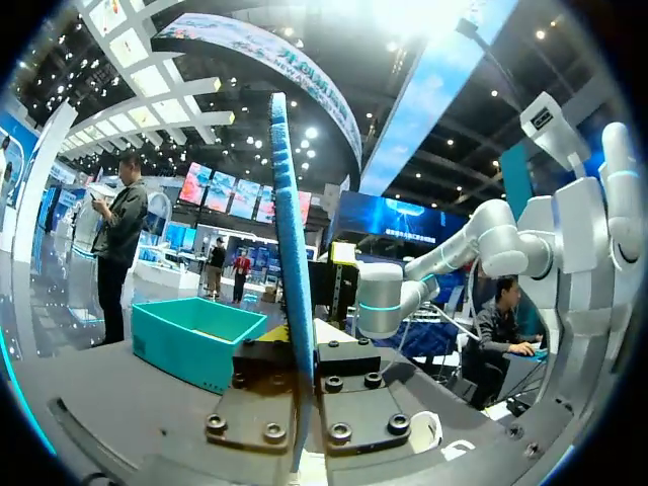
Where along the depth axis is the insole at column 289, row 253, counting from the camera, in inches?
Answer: roughly 2.4 inches
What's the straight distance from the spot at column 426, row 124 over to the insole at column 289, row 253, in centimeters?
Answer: roughly 497.0 centimeters
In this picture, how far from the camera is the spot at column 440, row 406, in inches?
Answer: roughly 14.3 inches
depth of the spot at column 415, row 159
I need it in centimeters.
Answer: roughly 502.7 centimeters
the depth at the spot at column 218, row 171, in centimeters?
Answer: roughly 645.5 centimeters
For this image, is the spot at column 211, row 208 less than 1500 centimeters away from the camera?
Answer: yes
